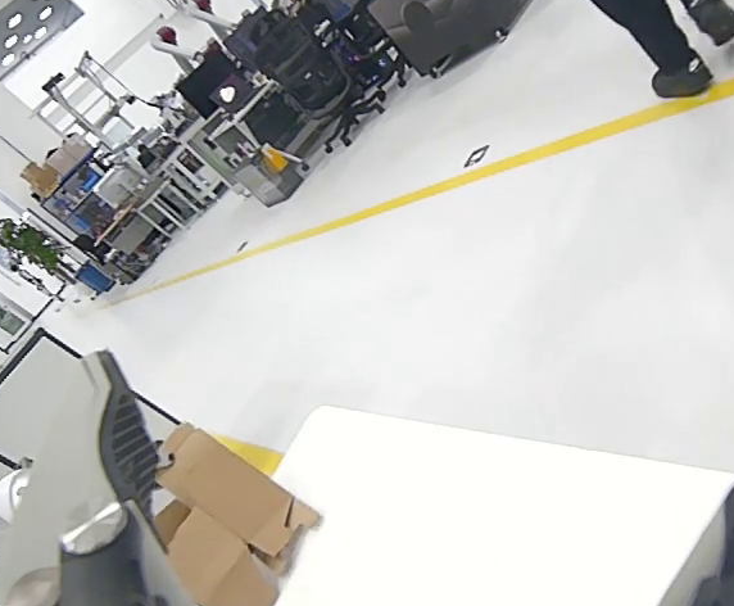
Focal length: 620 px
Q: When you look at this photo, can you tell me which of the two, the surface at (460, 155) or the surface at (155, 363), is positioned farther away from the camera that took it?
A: The surface at (155, 363) lies farther out.
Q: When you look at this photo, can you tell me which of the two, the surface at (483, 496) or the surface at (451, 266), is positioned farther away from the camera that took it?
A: The surface at (451, 266) lies farther out.
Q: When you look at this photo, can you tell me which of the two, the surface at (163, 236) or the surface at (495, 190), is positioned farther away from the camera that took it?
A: The surface at (163, 236) lies farther out.
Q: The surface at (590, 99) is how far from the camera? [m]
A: About 2.29 m from the camera.
